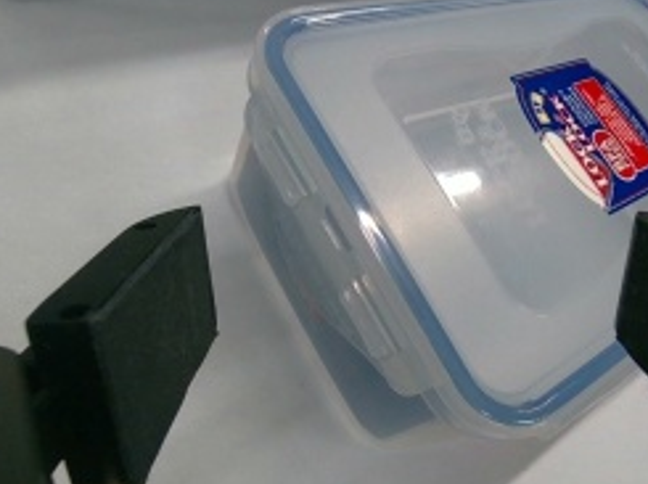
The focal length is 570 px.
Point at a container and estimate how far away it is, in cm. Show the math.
Position in the image: (477, 120)
Endpoints: (345, 6), (633, 369)
Apparent span = sqrt((633 - 345)^2 + (369 - 6)^2) = 463 px
Actual span ≈ 12.5 cm
Depth = focal length * actual span / apparent span = 570 * 12.5 / 463 = 15.4 cm
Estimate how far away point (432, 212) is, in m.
0.14
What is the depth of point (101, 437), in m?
0.07
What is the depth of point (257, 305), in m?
0.18
